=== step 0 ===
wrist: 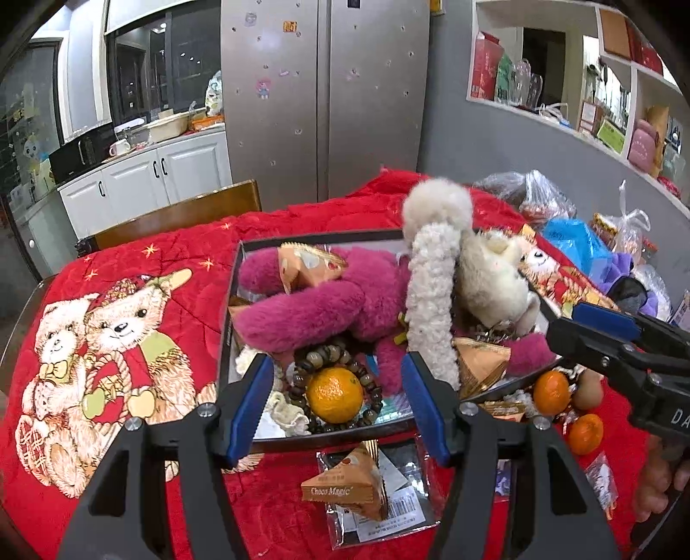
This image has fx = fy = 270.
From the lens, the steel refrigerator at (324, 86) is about 85.5 centimeters away.
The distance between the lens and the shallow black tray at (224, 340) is 18.8 centimeters.
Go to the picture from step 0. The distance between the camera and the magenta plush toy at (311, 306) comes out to 16.3 centimeters.
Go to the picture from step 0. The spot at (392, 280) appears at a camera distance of 19.0 centimeters.
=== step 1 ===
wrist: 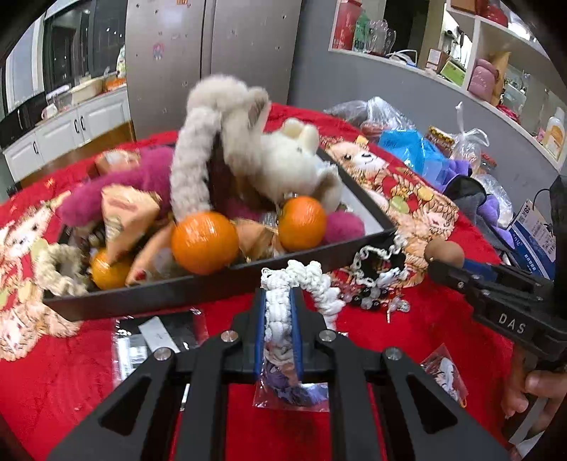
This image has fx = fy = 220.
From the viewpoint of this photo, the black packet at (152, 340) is 12.1 centimeters away.
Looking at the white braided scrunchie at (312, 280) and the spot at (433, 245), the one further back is the spot at (433, 245).
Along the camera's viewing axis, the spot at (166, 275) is 12.7 centimeters out.
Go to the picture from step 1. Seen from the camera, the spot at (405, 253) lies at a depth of 20.8 centimeters.
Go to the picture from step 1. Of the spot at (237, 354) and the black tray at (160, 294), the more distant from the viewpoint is the black tray at (160, 294).
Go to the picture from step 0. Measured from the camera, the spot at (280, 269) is 19.9 centimeters away.
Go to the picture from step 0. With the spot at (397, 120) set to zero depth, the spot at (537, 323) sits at -79.5 centimeters.
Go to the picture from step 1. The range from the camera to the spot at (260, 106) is 18.6 centimeters.
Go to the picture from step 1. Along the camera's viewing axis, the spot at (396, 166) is 31.8 centimeters out.
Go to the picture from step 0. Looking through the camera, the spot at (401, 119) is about 101.8 centimeters away.
